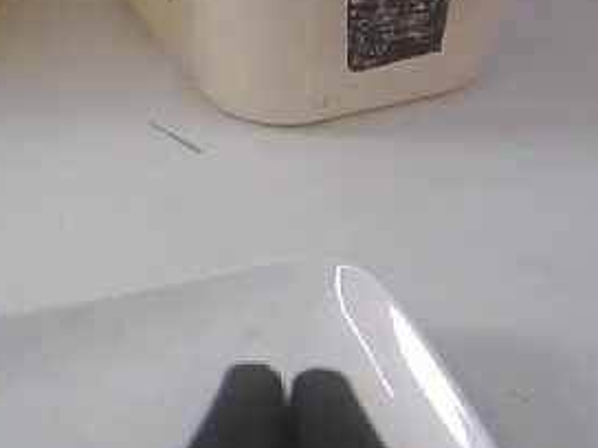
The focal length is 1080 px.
Q: Figure out whether the spot at pixel (x=183, y=27) or the spot at pixel (x=368, y=370) is nearer the camera.
A: The spot at pixel (x=368, y=370)
Q: What depth would a depth sensor at the camera report for the spot at pixel (x=585, y=418)?
A: Approximately 377 millimetres
Q: Could you estimate how far the spot at pixel (x=258, y=77) is from the camera?
A: Approximately 509 millimetres
Q: What's the depth to the spot at pixel (x=508, y=93)?
A: Approximately 566 millimetres
Q: Looking at this photo, what's the depth of the spot at pixel (x=453, y=110)?
A: Approximately 550 millimetres
Q: How far are the spot at pixel (x=258, y=77) and the spot at pixel (x=508, y=93) from each other?
A: Approximately 141 millimetres
Q: What is the distance between the camera and the spot at pixel (x=533, y=25)?
A: Approximately 637 millimetres
